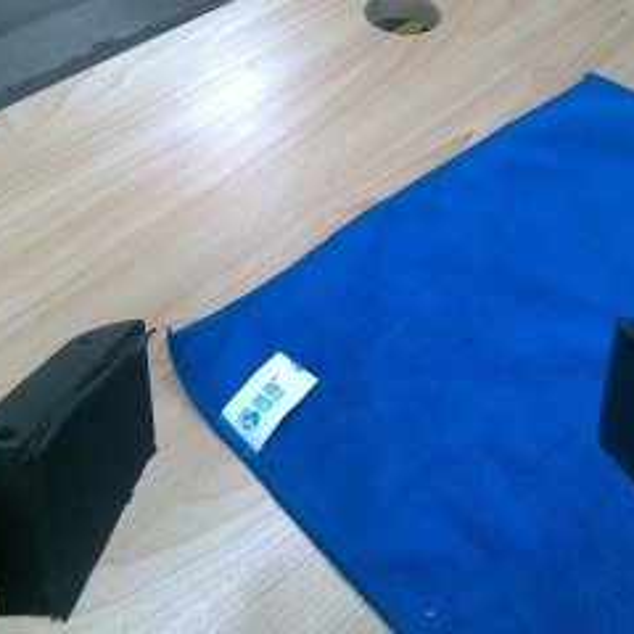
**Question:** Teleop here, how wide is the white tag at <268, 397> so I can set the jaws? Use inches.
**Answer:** 0.8 inches.

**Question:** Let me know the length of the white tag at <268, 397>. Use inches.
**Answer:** 1.4 inches.

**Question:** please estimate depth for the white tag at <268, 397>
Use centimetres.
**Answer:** 21.8 centimetres.

